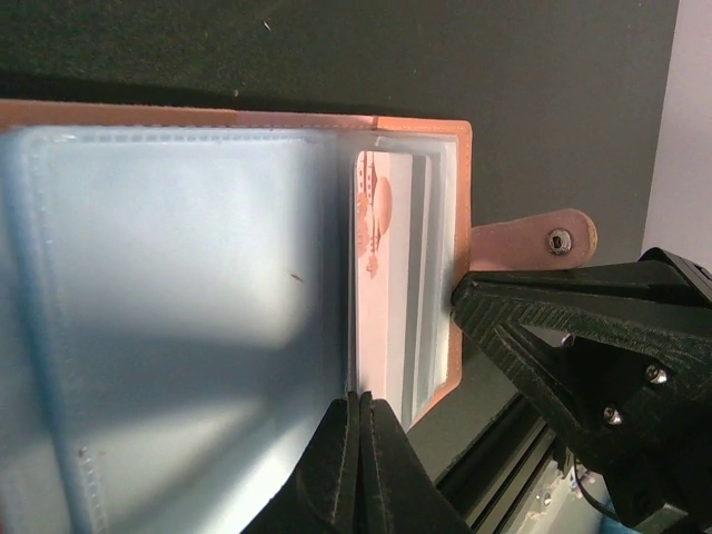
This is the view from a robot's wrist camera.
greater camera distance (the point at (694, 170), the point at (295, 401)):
The point at (694, 170)
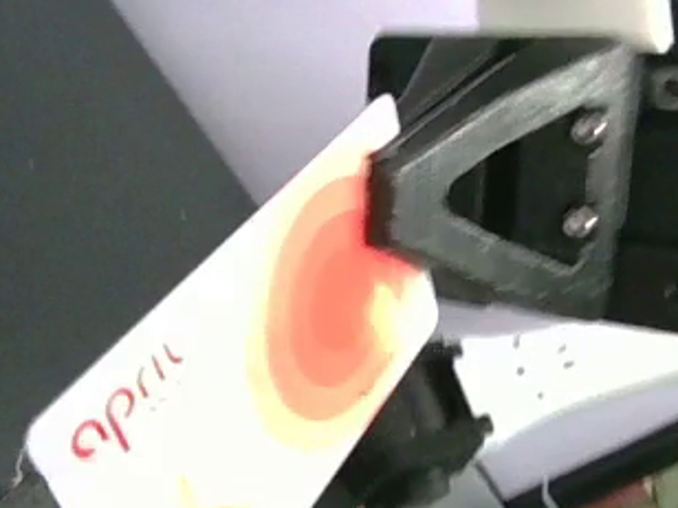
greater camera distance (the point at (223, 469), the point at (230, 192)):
The point at (230, 192)
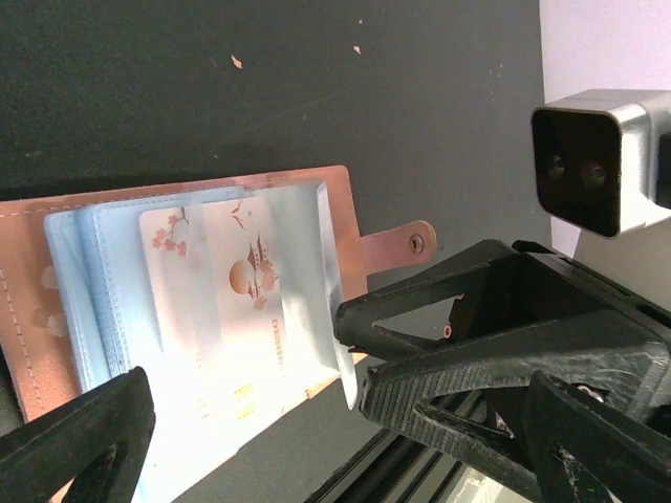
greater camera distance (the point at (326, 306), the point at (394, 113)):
The point at (394, 113)
